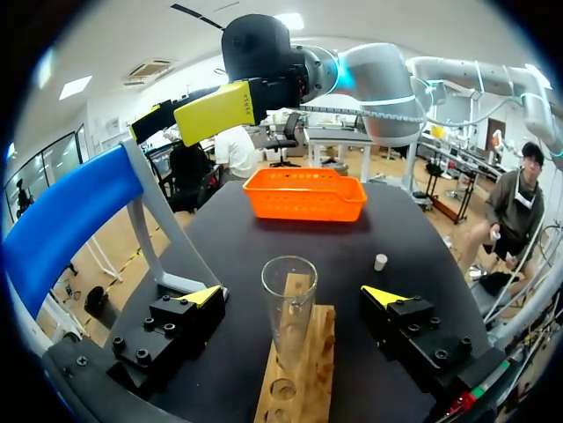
Q1. closer one? pixel (345, 211) / pixel (169, 122)
A1. Pixel (169, 122).

Q2. camera to pixel (372, 371) distance pls
Give it in cm. Round it.
A2. 17 cm.

Q3. How far is pixel (158, 243) from pixel (345, 211) (cm)? Round it.
A3. 193 cm.

Q4. Pixel (296, 120) farther than pixel (407, 217) by (cm)? Round it.
A4. 215 cm.

Q5. how far away is pixel (296, 120) from pixel (427, 271)
Give it in cm. Round it.
A5. 285 cm.

Q6. How far apart are pixel (407, 217) and pixel (169, 122) in real space, point to point (cm)? Round it.
A6. 56 cm.

